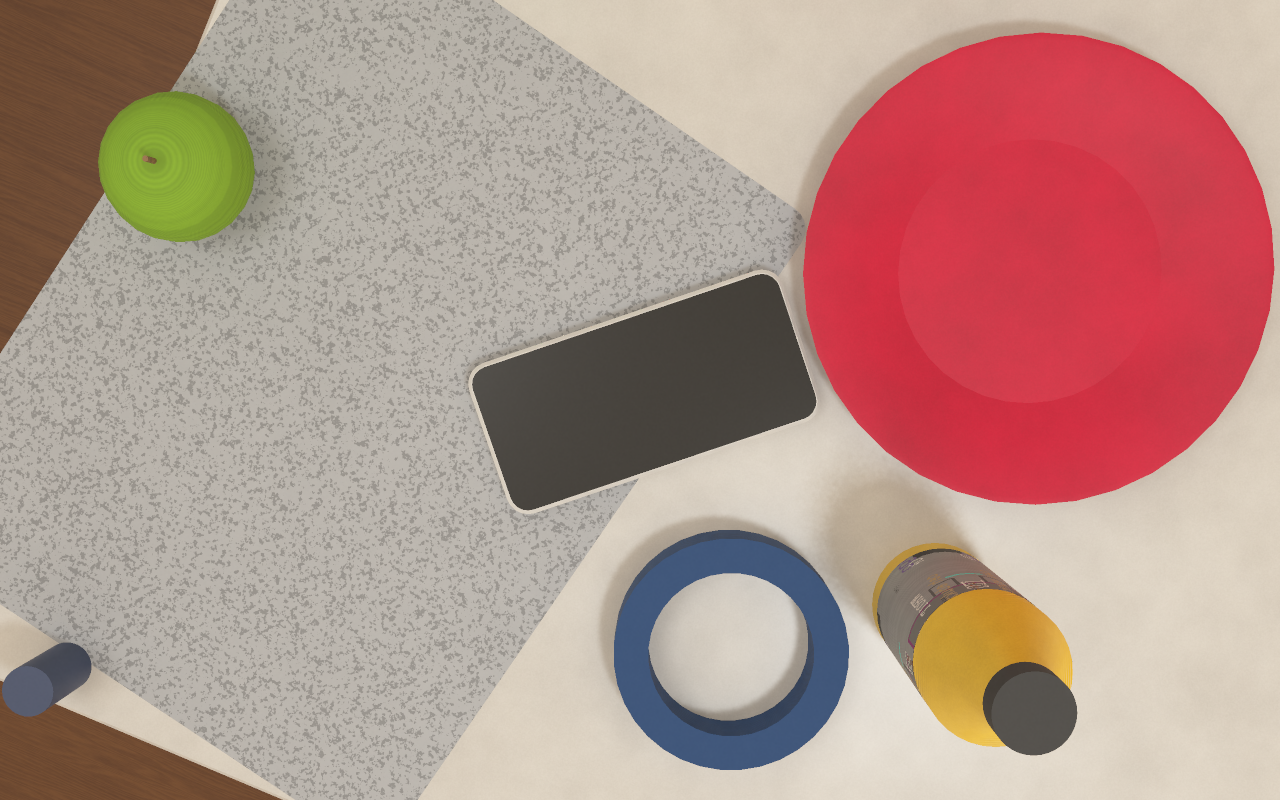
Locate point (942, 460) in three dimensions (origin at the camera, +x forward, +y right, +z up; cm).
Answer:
(64.4, 13.9, -2.8)

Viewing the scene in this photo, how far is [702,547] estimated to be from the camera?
0.641 meters

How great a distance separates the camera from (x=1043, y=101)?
63.8 centimetres

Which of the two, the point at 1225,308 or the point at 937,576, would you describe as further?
the point at 1225,308

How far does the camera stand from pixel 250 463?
66.3cm

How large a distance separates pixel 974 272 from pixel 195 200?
1.144 feet

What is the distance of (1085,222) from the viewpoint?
0.648m

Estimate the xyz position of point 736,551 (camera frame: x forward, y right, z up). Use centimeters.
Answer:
(64.1, 4.4, -6.9)

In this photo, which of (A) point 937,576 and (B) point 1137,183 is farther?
(B) point 1137,183

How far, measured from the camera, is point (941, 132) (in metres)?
0.639

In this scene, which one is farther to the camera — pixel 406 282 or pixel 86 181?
pixel 86 181

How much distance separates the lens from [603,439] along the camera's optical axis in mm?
653

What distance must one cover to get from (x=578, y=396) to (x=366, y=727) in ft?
0.621

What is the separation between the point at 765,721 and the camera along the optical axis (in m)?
0.657

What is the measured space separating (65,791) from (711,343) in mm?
1102

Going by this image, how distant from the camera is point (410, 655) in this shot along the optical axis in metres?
0.669

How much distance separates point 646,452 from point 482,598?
10.5cm
